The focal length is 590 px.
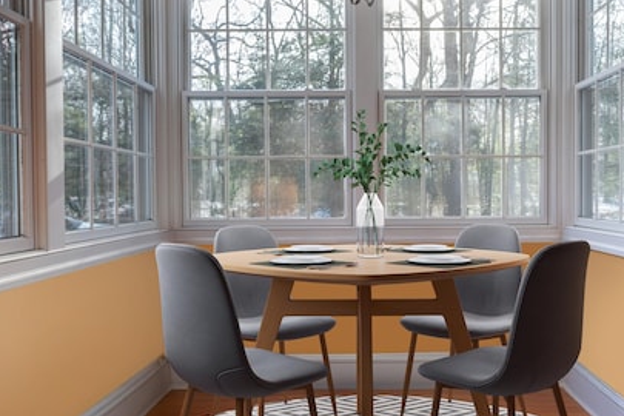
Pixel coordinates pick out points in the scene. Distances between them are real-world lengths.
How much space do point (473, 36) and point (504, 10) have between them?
25 centimetres

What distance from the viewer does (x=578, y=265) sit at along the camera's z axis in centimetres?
191

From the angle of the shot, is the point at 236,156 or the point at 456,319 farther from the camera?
the point at 236,156

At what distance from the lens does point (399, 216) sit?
3.68 m

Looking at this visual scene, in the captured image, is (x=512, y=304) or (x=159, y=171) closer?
(x=512, y=304)

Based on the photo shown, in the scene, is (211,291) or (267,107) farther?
(267,107)

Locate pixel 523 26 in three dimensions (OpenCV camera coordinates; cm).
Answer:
(132, -113, 361)

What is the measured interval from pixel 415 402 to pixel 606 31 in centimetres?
226

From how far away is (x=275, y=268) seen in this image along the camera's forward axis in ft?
6.88

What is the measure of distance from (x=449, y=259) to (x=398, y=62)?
179 centimetres

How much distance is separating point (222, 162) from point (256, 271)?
178 centimetres

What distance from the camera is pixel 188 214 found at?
3789 millimetres

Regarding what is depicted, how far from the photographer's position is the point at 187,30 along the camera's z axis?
12.4 feet

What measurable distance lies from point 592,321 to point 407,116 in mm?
1604

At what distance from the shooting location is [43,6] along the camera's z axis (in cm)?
230

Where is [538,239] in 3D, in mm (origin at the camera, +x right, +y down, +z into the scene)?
(1392, 194, 3552)

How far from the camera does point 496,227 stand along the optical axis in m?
3.03

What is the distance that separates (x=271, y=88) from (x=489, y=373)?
2360 mm

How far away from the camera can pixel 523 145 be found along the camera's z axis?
3625 millimetres

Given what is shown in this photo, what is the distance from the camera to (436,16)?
3.64 meters

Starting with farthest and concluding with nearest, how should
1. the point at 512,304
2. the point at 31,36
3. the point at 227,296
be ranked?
the point at 512,304 > the point at 31,36 > the point at 227,296

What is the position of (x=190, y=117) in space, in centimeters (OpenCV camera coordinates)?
(-76, -57, 380)

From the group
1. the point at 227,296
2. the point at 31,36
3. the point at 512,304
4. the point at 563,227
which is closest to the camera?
the point at 227,296
